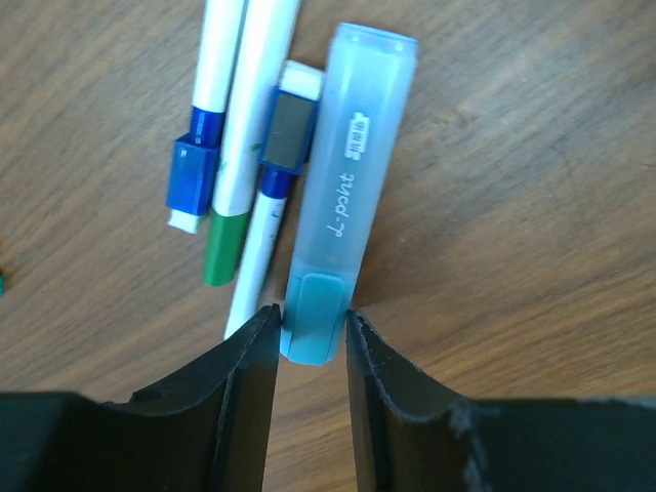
If I'm looking through this camera, how far away is the blue cap at pixel (193,174), in metres?
About 0.121 metres.
If I'm looking through this camera, how far away is the spot at pixel (57,181), in metres?
About 0.139 metres.
If I'm looking through this camera, how far away is the teal highlighter at pixel (343,195), in metres?
About 0.118 metres.
If I'm looking through this camera, how far away is the spot at pixel (297,451), in metres?
About 0.206 metres.
If I'm looking through this camera, how far away is the spot at pixel (31,254), in metres?
About 0.155 metres.
If I'm looking through this camera, how far away is the spot at pixel (408,75), in metres?
About 0.104 metres.
i need the depth for the spot at pixel (142,367)
I need it in metres.
About 0.182 metres.
I'd like the distance from the camera to the spot at pixel (481,109). I need it in metres.
About 0.120 metres.
